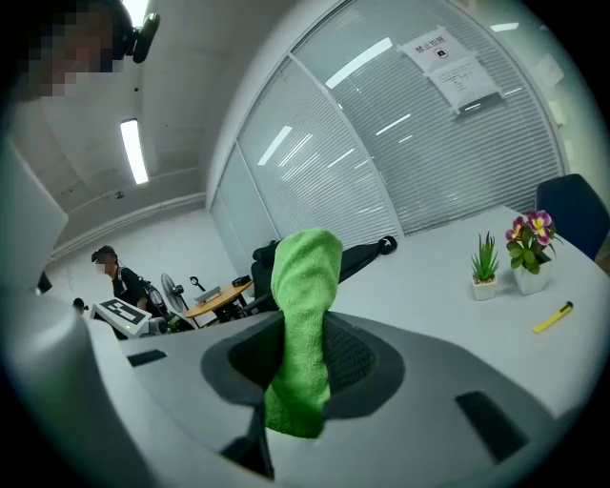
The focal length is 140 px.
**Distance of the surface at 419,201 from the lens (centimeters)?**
62.3 cm

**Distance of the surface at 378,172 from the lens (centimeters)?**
69.8 cm

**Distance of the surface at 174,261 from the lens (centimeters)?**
241.3 cm

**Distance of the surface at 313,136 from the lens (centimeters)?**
85.6 cm

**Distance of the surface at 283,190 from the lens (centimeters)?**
122.4 cm

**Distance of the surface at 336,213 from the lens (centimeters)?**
97.4 cm

